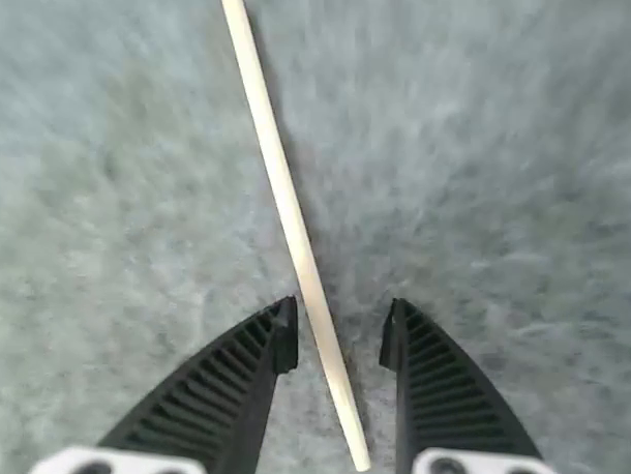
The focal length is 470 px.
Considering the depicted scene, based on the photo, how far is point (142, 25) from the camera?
13.9cm

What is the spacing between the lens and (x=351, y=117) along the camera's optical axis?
0.415ft

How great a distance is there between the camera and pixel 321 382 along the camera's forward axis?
5.06 inches

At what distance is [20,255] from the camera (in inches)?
5.79

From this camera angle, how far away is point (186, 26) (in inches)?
5.36

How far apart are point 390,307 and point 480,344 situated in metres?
0.025

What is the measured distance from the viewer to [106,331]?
0.463 feet

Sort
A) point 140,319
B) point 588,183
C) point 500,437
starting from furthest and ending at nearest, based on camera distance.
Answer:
point 140,319 → point 588,183 → point 500,437

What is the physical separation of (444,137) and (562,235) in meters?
0.039

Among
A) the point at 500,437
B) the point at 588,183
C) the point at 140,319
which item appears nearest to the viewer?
the point at 500,437

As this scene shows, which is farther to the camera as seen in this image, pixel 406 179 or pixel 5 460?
pixel 5 460

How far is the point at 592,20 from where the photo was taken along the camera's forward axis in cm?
11.6

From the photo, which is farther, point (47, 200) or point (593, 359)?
point (47, 200)

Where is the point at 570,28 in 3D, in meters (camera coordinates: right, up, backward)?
(0.065, 0.053, -0.117)

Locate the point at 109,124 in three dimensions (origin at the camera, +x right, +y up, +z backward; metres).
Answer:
(-0.061, 0.033, -0.141)

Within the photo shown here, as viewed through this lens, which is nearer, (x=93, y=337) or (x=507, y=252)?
(x=507, y=252)

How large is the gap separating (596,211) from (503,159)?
0.086 ft

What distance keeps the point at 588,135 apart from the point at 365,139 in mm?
56

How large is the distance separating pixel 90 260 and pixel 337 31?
97 millimetres

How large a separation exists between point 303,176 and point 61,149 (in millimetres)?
75

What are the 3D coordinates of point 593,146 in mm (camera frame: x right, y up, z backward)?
(70, 23, -116)

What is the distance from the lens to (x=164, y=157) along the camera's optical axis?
0.450 ft

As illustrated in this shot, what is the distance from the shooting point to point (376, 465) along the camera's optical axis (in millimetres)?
126
